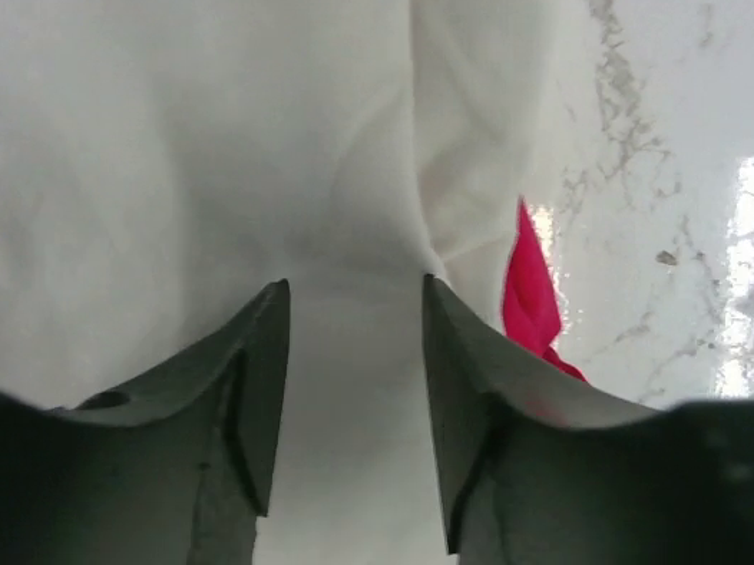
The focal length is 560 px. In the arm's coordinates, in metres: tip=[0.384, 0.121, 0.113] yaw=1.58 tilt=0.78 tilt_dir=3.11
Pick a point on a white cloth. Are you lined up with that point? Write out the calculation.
White cloth: at (159, 76)
Spot straight below the gripper: (351, 253)
Gap right in the picture ~ -0.072 m
Gap up in the picture ~ 0.069 m
Picture right, in the arm's axes = (cos(yaw), sin(yaw)) = (cos(1.58), sin(1.58)) = (-0.009, 1.000)
Picture up, in the arm's axes = (-sin(yaw), cos(yaw)) = (-1.000, -0.009)
Move = gap right * picture right + gap up * picture up = -0.072 * (-0.009, 1.000) + 0.069 * (-1.000, -0.009) = (-0.068, -0.073) m
Target = tip + move = (0.384, 0.121) + (-0.068, -0.073) = (0.316, 0.048) m
Distance to move = sqrt((-0.068)**2 + (-0.073)**2) = 0.100 m
Lined up (within 0.02 m)? 0.100 >= 0.02, so no
